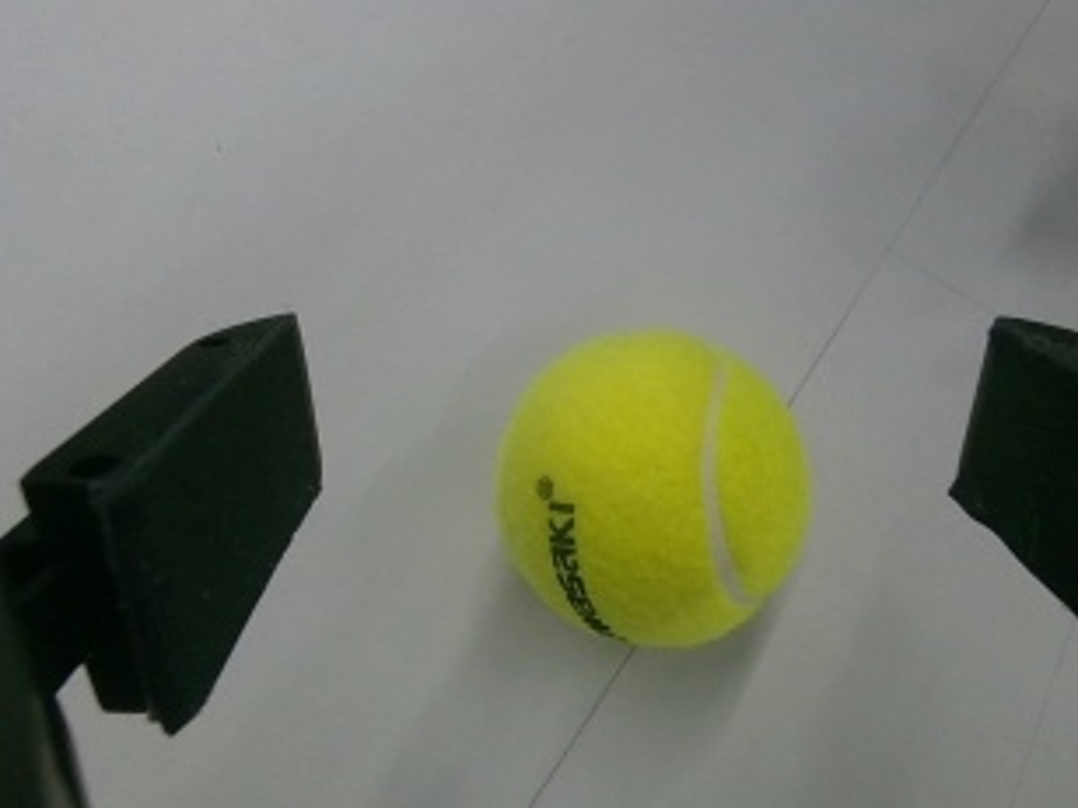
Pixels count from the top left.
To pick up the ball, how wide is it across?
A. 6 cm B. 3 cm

A.

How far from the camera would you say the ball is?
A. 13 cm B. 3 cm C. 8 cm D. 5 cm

A.

